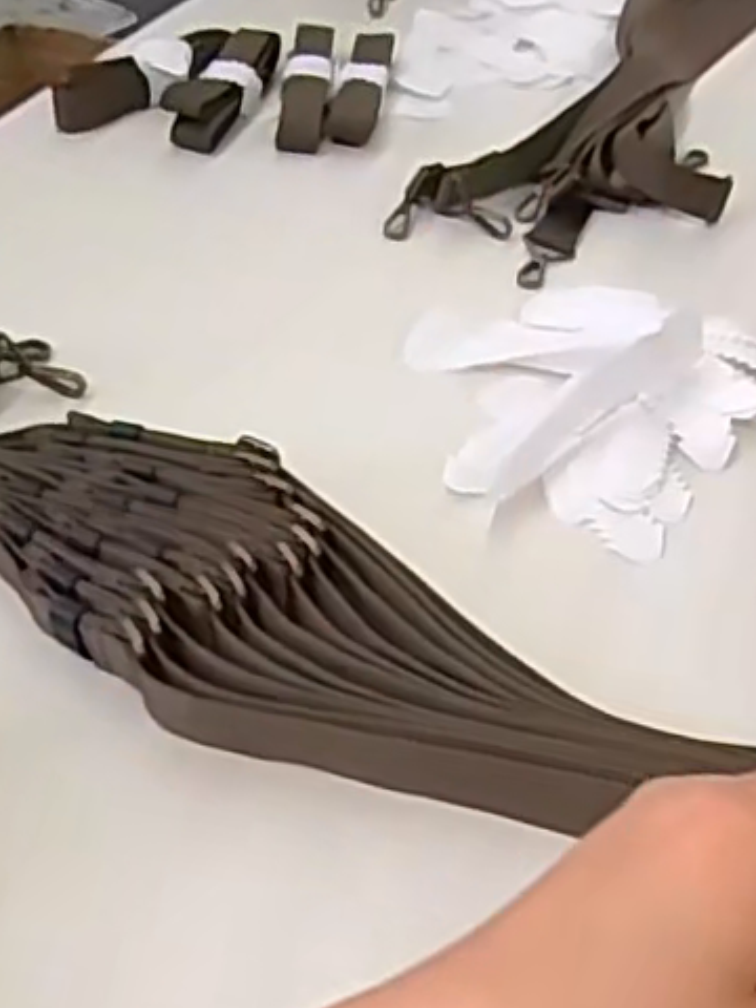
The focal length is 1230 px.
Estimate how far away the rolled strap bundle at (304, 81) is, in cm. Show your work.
Edge pixels: (316, 24), (295, 154)
Physical size ≈ 11.7 cm
Apparent size = sqrt((316 - 295)^2 + (154 - 24)^2) = 132 px
Distance = focal length * physical size / apparent size = 1230 * 11.7 / 132 = 109.0 cm
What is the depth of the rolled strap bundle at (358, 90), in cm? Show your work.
Edge pixels: (376, 32), (343, 147)
Physical size ≈ 10.8 cm
Apparent size = sqrt((376 - 343)^2 + (147 - 32)^2) = 120 px
Distance = focal length * physical size / apparent size = 1230 * 10.8 / 120 = 110.7 cm
